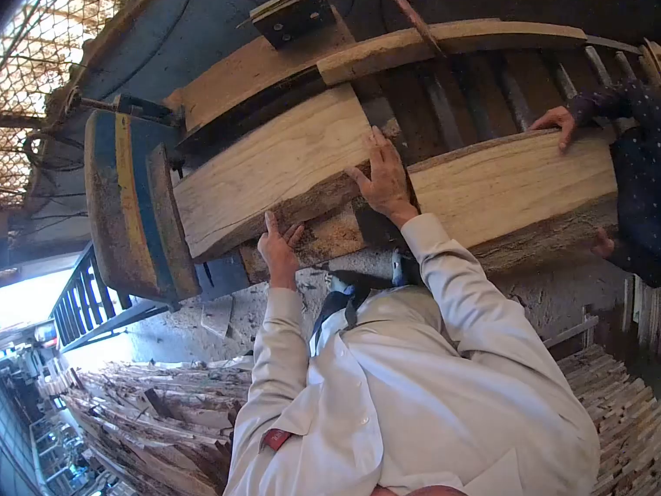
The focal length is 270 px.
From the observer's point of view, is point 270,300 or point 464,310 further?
point 270,300

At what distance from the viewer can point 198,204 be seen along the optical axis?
62.8 cm

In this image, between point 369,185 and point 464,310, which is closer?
point 464,310

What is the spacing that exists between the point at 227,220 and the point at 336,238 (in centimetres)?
26.2

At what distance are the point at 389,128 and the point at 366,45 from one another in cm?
19.2

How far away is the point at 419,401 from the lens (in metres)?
0.232

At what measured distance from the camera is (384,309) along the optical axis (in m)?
0.543

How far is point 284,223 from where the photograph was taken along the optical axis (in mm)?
592

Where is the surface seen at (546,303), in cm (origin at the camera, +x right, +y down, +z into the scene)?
(133.7, 32.5, 122.8)

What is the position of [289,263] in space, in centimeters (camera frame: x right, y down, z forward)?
(-8.3, 3.2, 54.0)

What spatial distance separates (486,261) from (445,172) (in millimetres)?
206

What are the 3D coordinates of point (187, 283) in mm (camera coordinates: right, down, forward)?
(-316, 75, 522)

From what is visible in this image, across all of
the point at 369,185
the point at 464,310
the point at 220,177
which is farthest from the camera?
the point at 220,177

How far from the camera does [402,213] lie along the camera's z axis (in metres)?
0.485

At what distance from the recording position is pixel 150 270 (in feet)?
1.547

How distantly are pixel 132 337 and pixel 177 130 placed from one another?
296.5 centimetres

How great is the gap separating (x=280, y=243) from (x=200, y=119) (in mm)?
448

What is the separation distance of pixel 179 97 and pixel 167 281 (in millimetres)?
557

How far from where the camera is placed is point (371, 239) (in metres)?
1.481

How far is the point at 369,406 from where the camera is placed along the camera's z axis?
255mm

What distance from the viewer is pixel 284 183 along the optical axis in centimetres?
55.7

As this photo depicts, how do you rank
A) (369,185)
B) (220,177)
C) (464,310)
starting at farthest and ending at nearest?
(220,177) → (369,185) → (464,310)
